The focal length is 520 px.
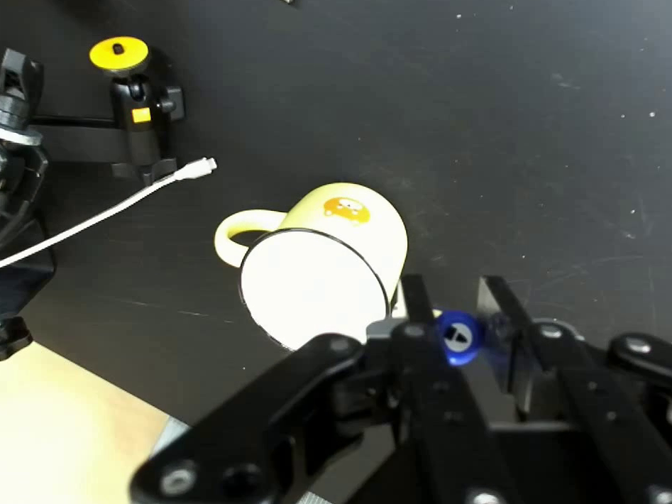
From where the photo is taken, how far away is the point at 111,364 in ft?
1.828

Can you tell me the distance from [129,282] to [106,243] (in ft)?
0.139

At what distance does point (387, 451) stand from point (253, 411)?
45.8cm

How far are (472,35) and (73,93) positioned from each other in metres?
0.291

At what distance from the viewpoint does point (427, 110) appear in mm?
322

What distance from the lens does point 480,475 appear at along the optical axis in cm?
7.2

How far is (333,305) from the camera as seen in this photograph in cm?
28.4

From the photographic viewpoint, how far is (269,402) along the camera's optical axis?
100 mm

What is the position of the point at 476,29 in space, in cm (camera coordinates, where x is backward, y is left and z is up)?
(-29.1, -7.9, 12.6)

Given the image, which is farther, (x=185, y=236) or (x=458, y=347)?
(x=185, y=236)

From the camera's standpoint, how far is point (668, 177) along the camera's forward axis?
0.974 ft

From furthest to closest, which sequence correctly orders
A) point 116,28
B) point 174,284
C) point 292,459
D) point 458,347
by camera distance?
point 174,284 → point 116,28 → point 458,347 → point 292,459

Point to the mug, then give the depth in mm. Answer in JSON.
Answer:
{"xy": [373, 226], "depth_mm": 318}

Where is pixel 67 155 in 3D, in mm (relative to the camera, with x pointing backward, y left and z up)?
(-364, 182, 66)

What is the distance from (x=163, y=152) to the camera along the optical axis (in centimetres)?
38.2

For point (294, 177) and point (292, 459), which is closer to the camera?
point (292, 459)

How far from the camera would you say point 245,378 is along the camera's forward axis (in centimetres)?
50.4

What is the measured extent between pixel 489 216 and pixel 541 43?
4.36 inches
